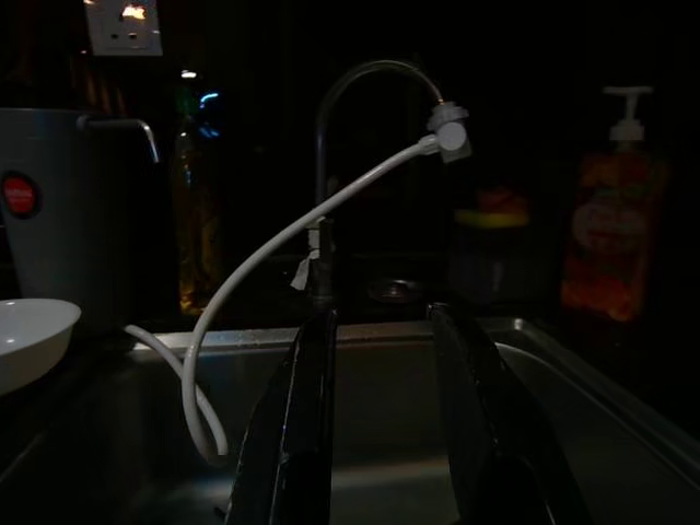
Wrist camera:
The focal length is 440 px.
Point 509,305 to the tap located at 352,74, how far? I need it in inches. Leave out the unit.

13.9

What distance separates point 117,464 from point 498,287? I need it in inches. Leave out the unit.

19.4

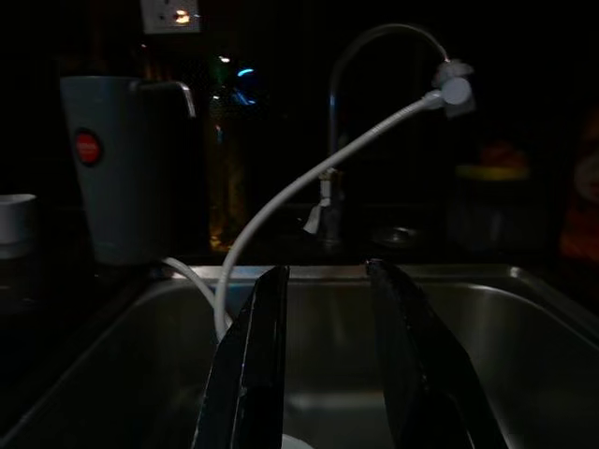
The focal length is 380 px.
The faucet located at 333,114 to point 109,359, how far? I need it in inches. Leave out the unit.

15.8

What distance separates point 385,287 from point 117,196? I need it in inches. Leave out the unit.

18.3

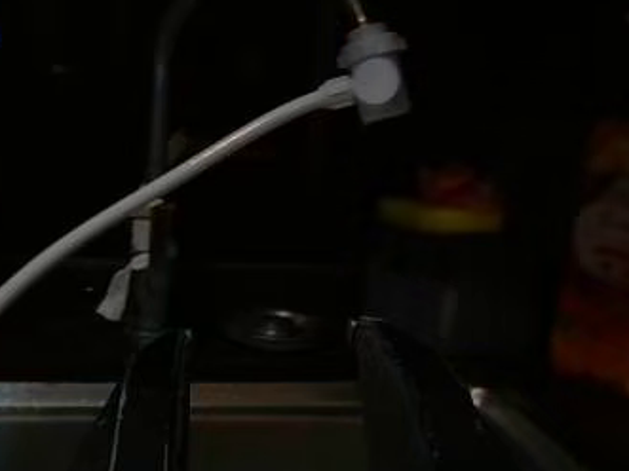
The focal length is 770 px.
Point 303,327 to the faucet hose located at 75,240, how far? I need it in inches. Leave out the unit.

9.3

What distance separates point 310,418 from point 599,188? I need it in inches. Leave out the unit.

10.7

